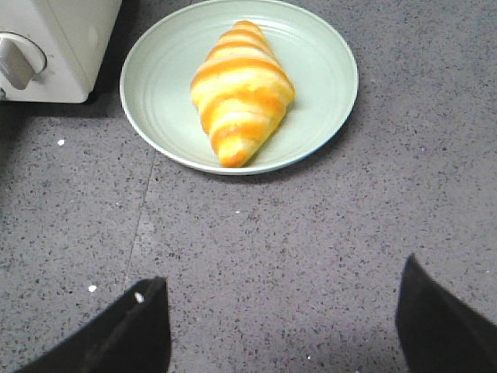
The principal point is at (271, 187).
In the camera frame (x right, y down, z forward), what are the coordinates of the bread if the origin is placed at the point where the gripper's fingertips meet? Use centimetres.
(-2.5, -10.5, 21.3)
